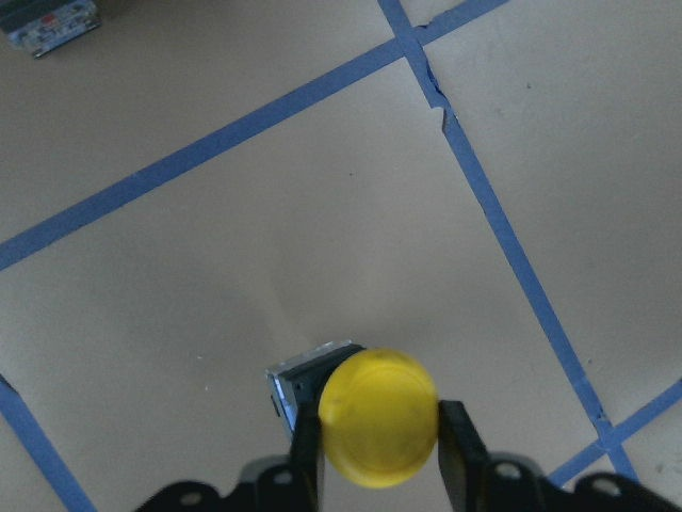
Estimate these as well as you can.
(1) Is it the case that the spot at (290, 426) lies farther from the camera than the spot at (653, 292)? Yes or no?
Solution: No
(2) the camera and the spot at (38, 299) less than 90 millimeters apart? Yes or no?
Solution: No
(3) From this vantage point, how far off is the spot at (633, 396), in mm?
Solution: Around 275 millimeters
